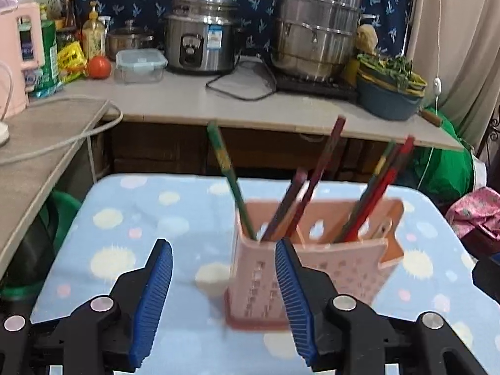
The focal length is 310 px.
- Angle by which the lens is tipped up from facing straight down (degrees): 54°
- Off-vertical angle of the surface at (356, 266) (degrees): 2°
